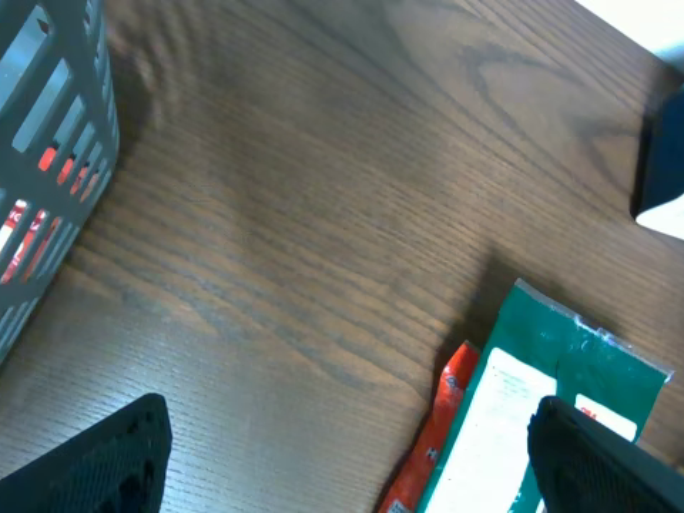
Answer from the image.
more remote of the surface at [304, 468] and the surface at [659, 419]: The surface at [659, 419].
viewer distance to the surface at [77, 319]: 25.7cm.
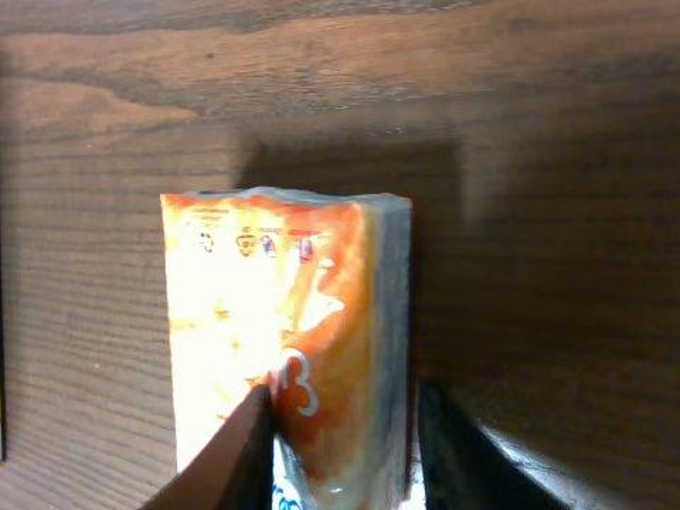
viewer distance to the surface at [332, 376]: 8.0cm.
